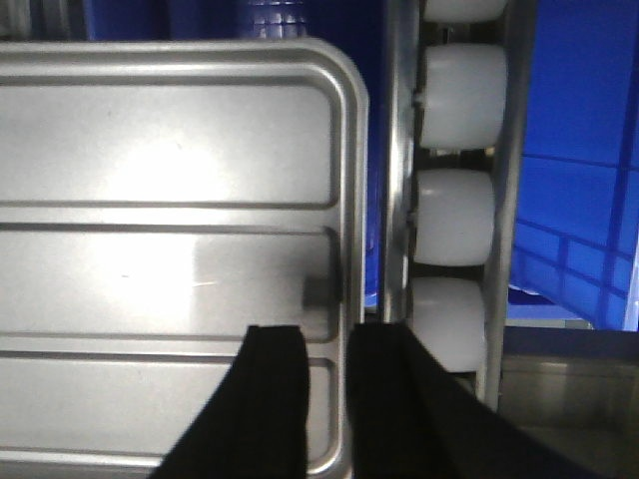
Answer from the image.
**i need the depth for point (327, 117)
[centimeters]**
13.5 cm

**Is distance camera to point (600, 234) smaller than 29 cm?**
no

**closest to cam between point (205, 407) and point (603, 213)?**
point (205, 407)

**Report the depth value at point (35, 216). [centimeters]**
15.0 cm

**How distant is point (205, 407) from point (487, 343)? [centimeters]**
10.9 cm

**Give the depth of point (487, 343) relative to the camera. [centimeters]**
16.2 cm

